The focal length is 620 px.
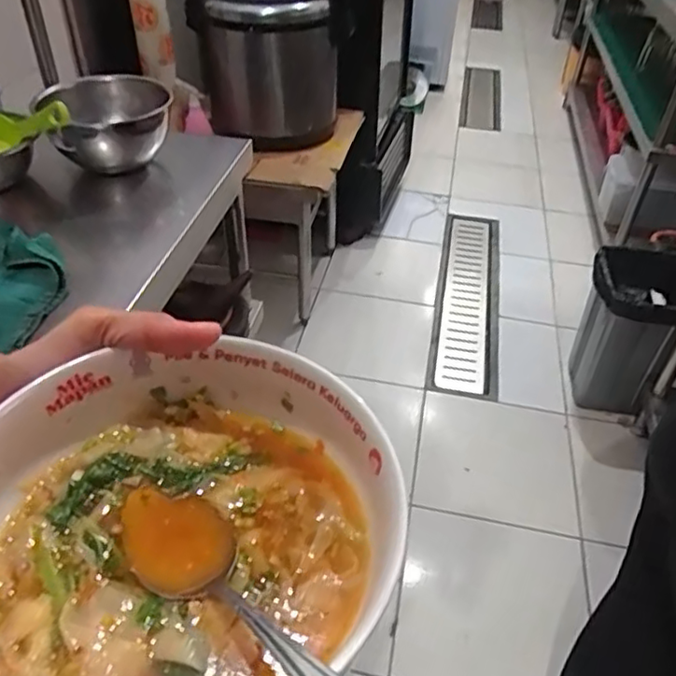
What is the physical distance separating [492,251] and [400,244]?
439mm

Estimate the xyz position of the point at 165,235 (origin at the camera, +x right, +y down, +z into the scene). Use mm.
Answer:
(-285, -169, 1031)

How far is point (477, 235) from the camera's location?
261.9 cm

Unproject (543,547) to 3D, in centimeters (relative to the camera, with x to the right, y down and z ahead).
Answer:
(49.6, 50.5, 150.3)

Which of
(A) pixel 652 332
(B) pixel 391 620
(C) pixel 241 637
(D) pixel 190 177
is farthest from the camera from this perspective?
(A) pixel 652 332

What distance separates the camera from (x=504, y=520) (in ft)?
5.096

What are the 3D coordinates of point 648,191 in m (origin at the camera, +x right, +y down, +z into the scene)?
(1.276, -0.601, 2.565)

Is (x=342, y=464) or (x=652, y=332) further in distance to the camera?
(x=652, y=332)

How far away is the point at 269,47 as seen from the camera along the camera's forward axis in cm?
176.7

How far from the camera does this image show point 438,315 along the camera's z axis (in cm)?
249.5

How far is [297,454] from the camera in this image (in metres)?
0.289

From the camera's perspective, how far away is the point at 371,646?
4.160 feet

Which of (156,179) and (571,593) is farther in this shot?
(571,593)

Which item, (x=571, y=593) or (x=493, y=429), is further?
(x=493, y=429)

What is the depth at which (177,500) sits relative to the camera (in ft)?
0.874

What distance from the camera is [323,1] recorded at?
1861 millimetres

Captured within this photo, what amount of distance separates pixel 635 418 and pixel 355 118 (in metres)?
1.415

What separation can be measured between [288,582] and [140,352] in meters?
0.121

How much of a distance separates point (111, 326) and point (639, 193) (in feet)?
9.096

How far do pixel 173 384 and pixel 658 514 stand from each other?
68.1 cm

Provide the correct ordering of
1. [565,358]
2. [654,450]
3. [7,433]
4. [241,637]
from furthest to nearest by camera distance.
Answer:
[565,358] > [654,450] > [7,433] > [241,637]

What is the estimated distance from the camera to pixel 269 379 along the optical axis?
29.5 centimetres

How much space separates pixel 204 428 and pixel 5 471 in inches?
3.29
